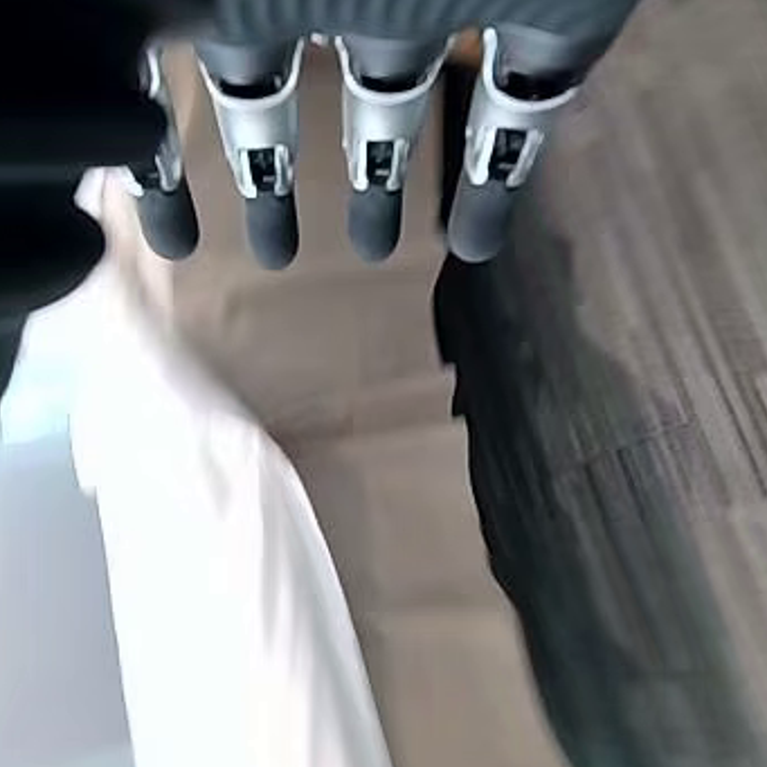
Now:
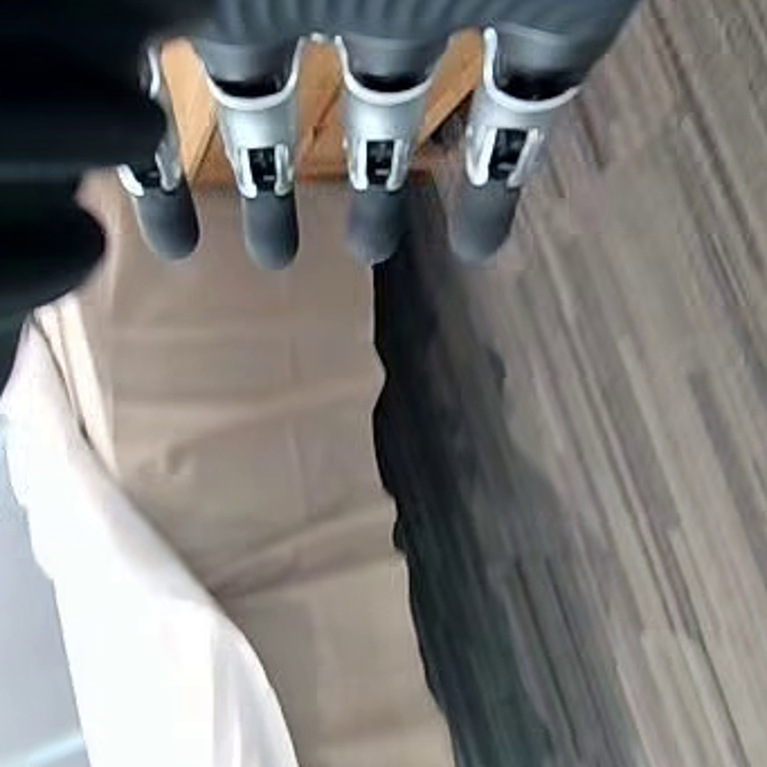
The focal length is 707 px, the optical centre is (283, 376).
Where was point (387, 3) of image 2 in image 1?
on the gripper
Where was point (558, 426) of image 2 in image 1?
[632, 296]
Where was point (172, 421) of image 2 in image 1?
[229, 276]
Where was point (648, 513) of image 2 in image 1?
[734, 366]
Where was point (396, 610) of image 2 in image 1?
[454, 478]
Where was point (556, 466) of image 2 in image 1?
[631, 342]
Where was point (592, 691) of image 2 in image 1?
[679, 596]
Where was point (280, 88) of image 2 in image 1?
on the gripper
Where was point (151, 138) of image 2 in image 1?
on the gripper
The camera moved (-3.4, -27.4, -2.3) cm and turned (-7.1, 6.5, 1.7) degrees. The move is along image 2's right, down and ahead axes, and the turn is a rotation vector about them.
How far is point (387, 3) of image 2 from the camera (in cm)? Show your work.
Match in image 1: it moves with the camera, so can't triangulate
Depth ~ 8.6 cm
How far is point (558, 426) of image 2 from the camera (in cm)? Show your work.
Match in image 1: (632, 296)
Lens distortion: small
With the camera's turn undone = (632, 296) rotated by (7.1, -6.5, -1.7) degrees = (540, 203)
Parallax in y = 203 - 426 = -223 px
Pixels from centre = 203 - 376 = -173 px
Depth = (focal length * move down - pixels from centre * move ahead) / parallax = (707 * (-27.4) - (-173) * (-2.3)) / (-223) = (-19371.8 - 397.9) / (-223) = -19769.7 / (-223) = 88.7 cm
